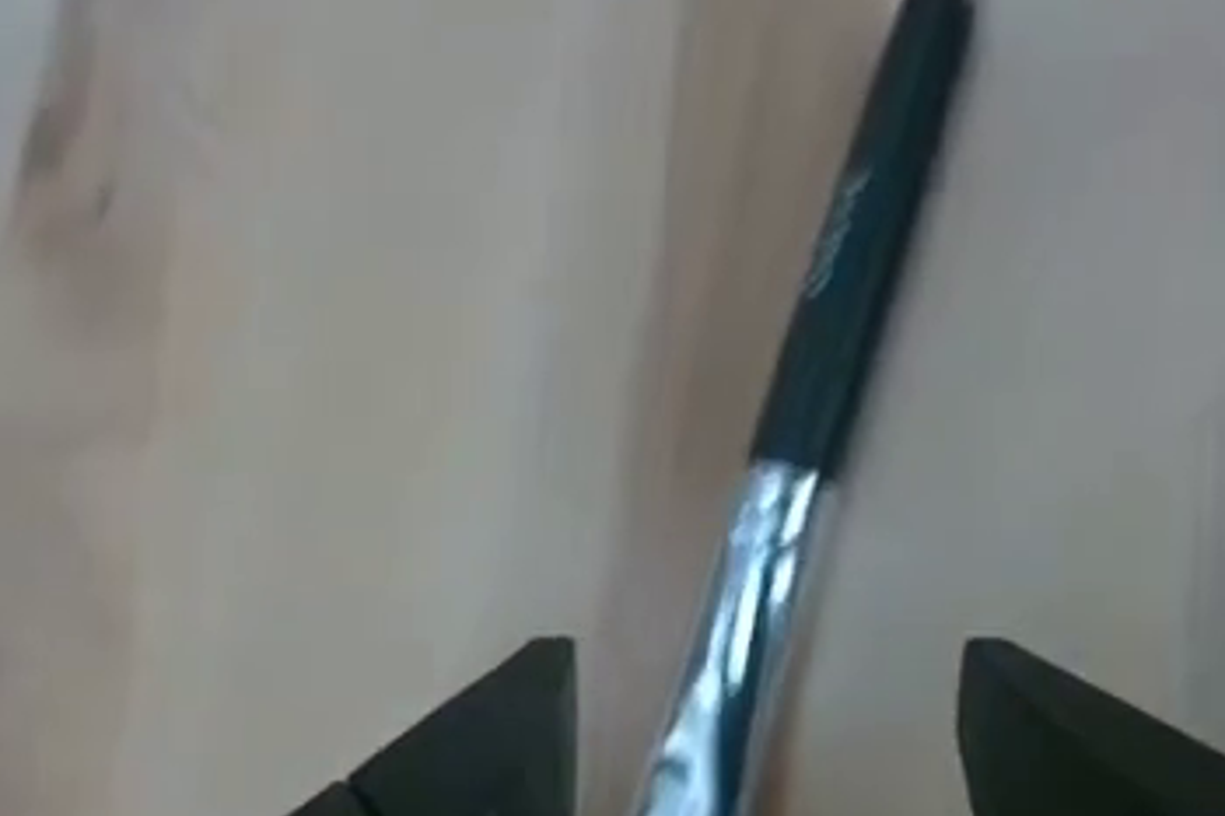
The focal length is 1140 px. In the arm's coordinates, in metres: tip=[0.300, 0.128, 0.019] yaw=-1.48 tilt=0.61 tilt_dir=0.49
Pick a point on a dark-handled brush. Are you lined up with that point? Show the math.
Dark-handled brush: at (778, 488)
Going straight down, the gripper lands at: (822, 703)
Gap right in the picture ≈ -0.005 m
Gap up in the picture ≈ 0.027 m
Picture right, in the arm's axes = (cos(yaw), sin(yaw)) = (cos(-1.48), sin(-1.48)) = (0.091, -0.996)
Picture up, in the arm's axes = (-sin(yaw), cos(yaw)) = (0.996, 0.091)
Move = gap right · picture right + gap up · picture up = -0.005 · (0.091, -0.996) + 0.027 · (0.996, 0.091) = (0.026, 0.007) m
Target = tip + move = (0.300, 0.128) + (0.026, 0.007) = (0.326, 0.135) m
Length of the move = √(0.026² + 0.007²) = 0.027 m
Lined up (within 0.02 m)? 0.027 ≥ 0.02, so no
